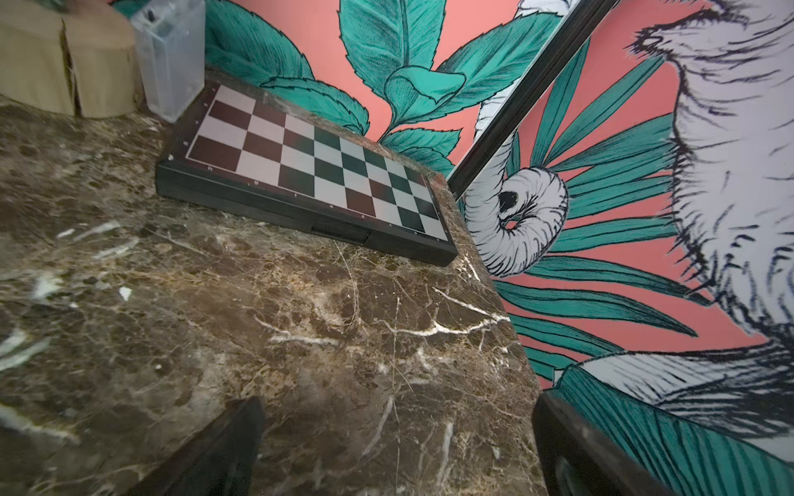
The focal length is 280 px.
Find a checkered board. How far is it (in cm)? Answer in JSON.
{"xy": [252, 145], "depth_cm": 25.2}
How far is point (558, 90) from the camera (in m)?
0.44
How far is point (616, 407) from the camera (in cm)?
29.5
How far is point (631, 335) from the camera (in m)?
0.30
